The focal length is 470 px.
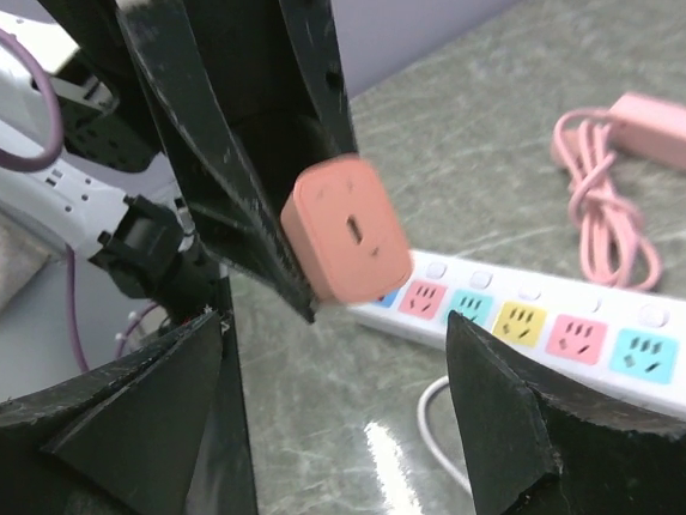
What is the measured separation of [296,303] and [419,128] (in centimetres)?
48.1

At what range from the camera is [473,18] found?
731mm

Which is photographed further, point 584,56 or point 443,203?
point 584,56

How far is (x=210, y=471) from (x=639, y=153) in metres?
0.49

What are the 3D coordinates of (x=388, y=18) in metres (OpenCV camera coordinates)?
(0.067, -0.354, 0.700)

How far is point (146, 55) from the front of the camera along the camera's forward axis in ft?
0.52

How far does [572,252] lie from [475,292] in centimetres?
9.8

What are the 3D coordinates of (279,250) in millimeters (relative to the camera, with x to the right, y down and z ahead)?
(-22, -2, 164)

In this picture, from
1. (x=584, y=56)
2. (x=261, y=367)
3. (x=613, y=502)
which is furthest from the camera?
(x=584, y=56)

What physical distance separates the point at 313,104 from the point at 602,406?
0.14 m

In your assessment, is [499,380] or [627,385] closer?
[499,380]

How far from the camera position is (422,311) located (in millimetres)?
399

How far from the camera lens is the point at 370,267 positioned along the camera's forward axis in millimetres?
141

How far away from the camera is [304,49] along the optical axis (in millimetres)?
178

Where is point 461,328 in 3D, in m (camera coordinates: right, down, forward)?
(0.033, 0.020, 0.130)

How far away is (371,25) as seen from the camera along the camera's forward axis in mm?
701

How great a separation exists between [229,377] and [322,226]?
38.6 centimetres

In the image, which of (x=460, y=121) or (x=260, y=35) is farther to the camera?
(x=460, y=121)

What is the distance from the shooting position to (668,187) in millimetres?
404

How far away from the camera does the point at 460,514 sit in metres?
0.32

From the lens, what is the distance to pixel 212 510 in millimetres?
401

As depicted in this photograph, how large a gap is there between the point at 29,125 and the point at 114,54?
9.8 centimetres

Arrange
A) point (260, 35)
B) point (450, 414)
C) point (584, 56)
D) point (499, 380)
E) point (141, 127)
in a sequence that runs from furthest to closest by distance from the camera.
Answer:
1. point (584, 56)
2. point (450, 414)
3. point (141, 127)
4. point (260, 35)
5. point (499, 380)
